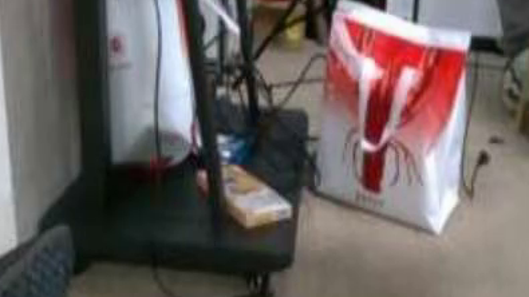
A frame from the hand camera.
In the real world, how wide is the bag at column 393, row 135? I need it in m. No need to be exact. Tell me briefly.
The physical width of the bag at column 393, row 135 comes out to 0.3 m.

